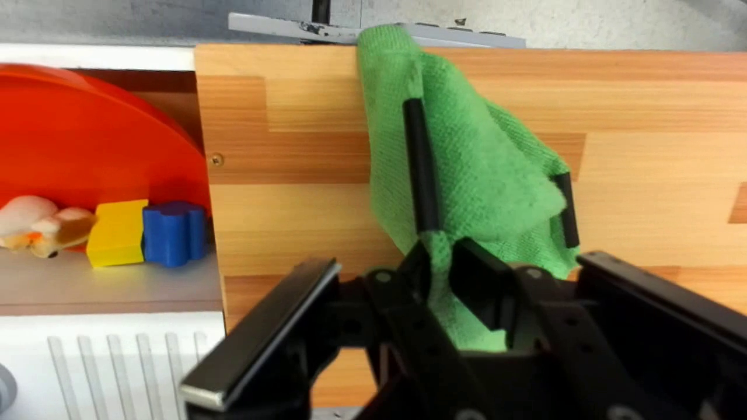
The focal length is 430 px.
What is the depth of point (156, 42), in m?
0.801
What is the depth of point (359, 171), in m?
0.251
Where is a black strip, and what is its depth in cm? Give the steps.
Pixel: (423, 184)
Endpoints: (414, 99), (429, 230)
Size in the image = sqrt((429 - 414)^2 + (230 - 99)^2) = 132 px
Physical size ≈ 5.2 cm
Depth = focal length * physical size / size in the image = 430 * 5.2 / 132 = 16.9 cm
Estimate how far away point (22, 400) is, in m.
0.294
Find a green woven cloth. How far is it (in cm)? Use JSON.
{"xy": [496, 165], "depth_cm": 17.5}
